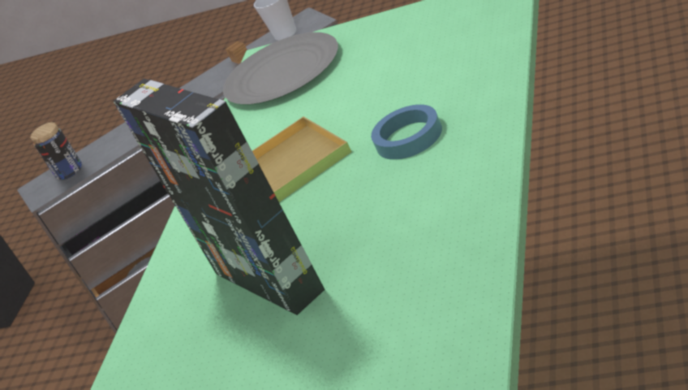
<question>Judging by depth only, is the tray seen at (298,155) nearer to the viewer than the point at (4,292)?
A) Yes
B) No</question>
<answer>A</answer>
<question>Given 0.8 m, is the plate seen at (280,67) nearer the camera than that?
A) Yes
B) No</question>
<answer>B</answer>
<question>0.6 m — is the box seen at (221,192) closer than that to the camera?
A) No
B) Yes</question>
<answer>A</answer>
<question>I need to know if the point at (310,89) is closer than 4 m to the camera.
A) No
B) Yes</question>
<answer>B</answer>
